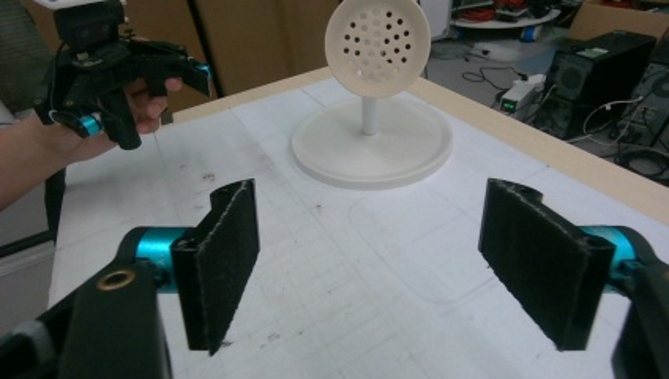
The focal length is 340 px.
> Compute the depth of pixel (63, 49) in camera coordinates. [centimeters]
Approx. 31.0 centimeters
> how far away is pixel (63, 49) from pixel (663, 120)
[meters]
Approx. 1.764 meters
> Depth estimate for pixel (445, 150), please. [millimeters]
Approx. 401 millimeters
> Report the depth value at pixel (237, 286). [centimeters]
Approx. 8.4 centimeters
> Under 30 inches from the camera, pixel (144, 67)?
Yes
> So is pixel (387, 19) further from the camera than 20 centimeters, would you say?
Yes
